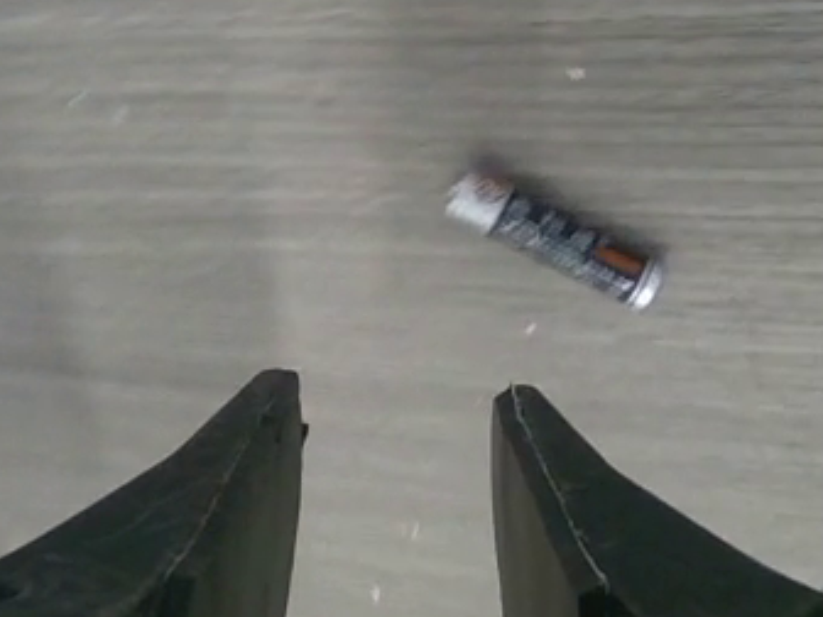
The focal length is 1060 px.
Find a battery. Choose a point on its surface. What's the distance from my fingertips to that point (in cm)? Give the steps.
Where the fingertips would meet: at (393, 399), depth ≈ 14.9 cm
Battery: at (554, 241), depth ≈ 19.9 cm
Ahead = object depth - fingertip depth = 19.9 - 14.9 = 5.0 cm
Right of the fingertips ≈ 2.9 cm
Down from the fingertips ≈ -2.4 cm
Straight-line distance = √(ahead² + right² + down²) = √(5.0² + 2.9² + (-2.4)²) = 6.3 cm
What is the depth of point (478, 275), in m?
0.215
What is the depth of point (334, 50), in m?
0.204
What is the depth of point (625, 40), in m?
0.187
